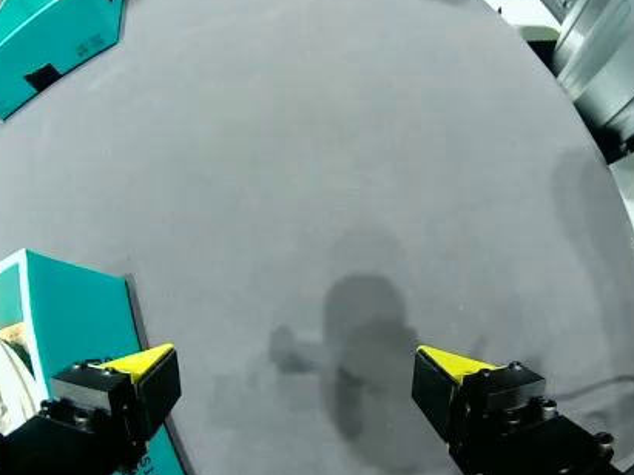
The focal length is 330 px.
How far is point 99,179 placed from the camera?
0.329 metres

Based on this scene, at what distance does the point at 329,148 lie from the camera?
1.067ft

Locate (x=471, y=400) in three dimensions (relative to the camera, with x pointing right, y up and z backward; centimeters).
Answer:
(4.1, -4.3, -7.2)

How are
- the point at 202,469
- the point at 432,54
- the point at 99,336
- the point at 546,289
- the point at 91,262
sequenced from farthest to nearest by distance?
the point at 432,54 > the point at 91,262 > the point at 546,289 > the point at 202,469 > the point at 99,336

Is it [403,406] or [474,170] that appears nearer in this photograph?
[403,406]

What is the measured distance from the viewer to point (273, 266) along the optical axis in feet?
0.976

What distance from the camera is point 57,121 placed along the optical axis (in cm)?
36.0

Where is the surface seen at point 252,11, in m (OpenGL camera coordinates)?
(-0.094, 0.332, -0.390)

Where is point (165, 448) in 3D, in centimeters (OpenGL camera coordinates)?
(-14.3, -20.1, -23.9)

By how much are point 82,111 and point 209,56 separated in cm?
20.7

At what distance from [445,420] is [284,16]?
482mm

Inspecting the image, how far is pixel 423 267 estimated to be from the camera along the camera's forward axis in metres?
0.292

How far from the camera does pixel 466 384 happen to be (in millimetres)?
75

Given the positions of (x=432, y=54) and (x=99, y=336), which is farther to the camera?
(x=432, y=54)

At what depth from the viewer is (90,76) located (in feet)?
1.241

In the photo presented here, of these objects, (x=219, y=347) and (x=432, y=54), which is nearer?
(x=219, y=347)

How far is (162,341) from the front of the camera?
28.2 centimetres

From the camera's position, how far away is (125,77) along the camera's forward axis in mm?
369

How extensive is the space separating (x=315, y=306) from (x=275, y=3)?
426 mm

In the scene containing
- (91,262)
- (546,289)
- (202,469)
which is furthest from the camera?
(91,262)

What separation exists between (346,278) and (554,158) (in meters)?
0.299

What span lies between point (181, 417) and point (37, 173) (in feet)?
1.283

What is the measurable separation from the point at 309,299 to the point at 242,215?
0.339 ft
